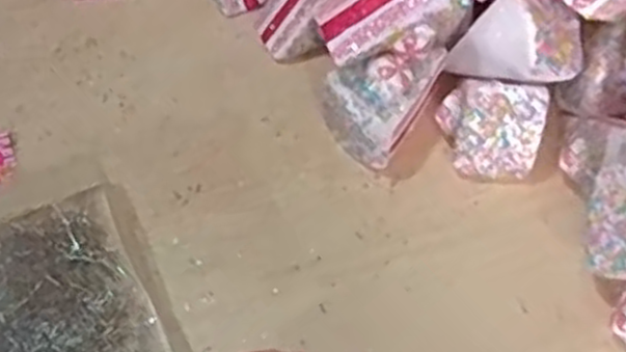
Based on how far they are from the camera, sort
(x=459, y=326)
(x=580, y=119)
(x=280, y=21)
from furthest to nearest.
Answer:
1. (x=280, y=21)
2. (x=580, y=119)
3. (x=459, y=326)

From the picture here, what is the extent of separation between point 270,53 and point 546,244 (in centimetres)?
26.2

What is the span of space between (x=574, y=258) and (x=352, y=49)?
0.211m

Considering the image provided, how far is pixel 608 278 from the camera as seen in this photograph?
0.517 m

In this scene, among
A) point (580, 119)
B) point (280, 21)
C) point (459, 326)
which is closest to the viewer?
point (459, 326)

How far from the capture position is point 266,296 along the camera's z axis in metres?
0.543

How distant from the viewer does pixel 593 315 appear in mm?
540

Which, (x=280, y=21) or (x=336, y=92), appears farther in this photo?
(x=280, y=21)

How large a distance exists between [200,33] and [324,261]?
0.791 feet

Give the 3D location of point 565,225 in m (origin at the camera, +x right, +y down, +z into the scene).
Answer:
(0.176, 0.036, 0.580)

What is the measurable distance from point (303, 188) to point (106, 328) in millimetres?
175

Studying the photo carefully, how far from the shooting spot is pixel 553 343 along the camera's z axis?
1.740 feet

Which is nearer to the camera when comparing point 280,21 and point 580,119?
point 580,119

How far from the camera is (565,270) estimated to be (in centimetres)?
56.0

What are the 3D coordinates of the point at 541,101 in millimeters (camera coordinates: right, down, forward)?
(151, -49, 557)

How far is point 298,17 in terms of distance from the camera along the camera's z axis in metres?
0.650

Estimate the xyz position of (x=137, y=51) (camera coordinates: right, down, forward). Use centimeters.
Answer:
(-14.9, -10.4, 67.2)

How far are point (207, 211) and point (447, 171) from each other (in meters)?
0.180

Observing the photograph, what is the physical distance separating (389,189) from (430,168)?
0.037 metres

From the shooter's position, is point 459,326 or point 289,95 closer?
point 459,326

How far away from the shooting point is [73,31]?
2.248 ft

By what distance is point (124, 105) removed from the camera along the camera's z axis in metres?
0.638

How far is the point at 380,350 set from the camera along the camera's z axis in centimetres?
52.4
